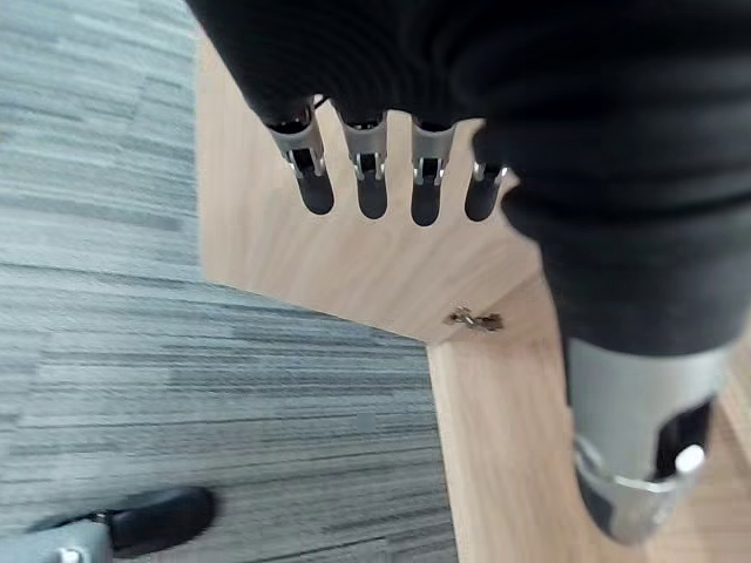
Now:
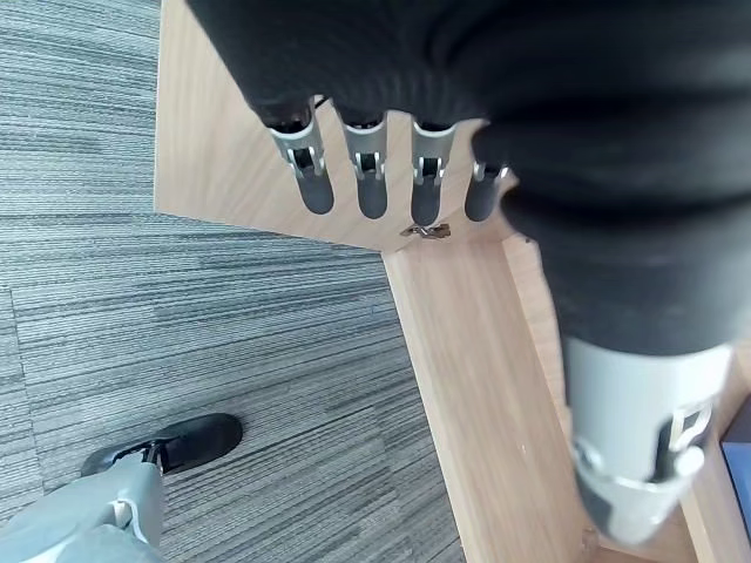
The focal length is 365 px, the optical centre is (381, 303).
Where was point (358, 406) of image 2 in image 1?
[366, 534]
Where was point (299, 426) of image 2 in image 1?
[286, 545]
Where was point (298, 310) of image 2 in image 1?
[321, 395]
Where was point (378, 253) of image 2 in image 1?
[423, 346]
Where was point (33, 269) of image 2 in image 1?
[78, 317]
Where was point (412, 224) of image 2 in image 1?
[456, 309]
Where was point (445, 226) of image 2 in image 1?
[496, 318]
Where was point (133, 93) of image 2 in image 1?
hidden
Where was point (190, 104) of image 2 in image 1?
[222, 158]
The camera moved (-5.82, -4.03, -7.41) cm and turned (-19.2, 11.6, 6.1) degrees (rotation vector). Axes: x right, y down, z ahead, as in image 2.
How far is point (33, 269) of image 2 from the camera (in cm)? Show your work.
Same point in image 1: (78, 317)
Lens distortion: small
Without the rotation = (78, 317) rotated by (19.2, -11.6, -6.1) degrees = (-91, 226)
Disparity in x = -91 - 33 = -124 px
Pixels from centre = -91 - 381 = -472 px
Depth = (focal length * move right - pixels from centre * move ahead) / disparity = (365 * (-5.82) - (-472) * (-7.41)) / (-124) = (-2124.3 - 3497.52) / (-124) = -5621.82 / (-124) = 45.3 cm
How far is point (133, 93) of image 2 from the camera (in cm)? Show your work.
Same point in image 1: hidden, so can't triangulate
Depth by eye ≈ 56.9 cm
